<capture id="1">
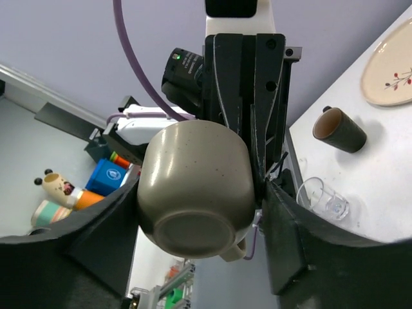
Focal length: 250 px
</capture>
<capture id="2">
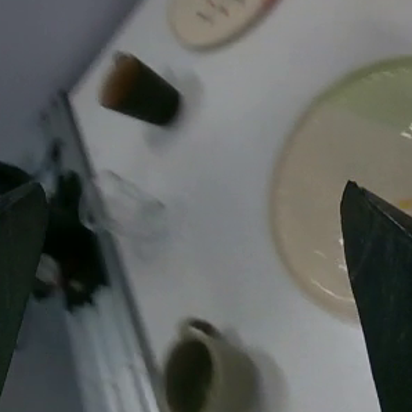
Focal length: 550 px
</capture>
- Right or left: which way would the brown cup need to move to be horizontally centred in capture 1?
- Left.
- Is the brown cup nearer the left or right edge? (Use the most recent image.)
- Left.
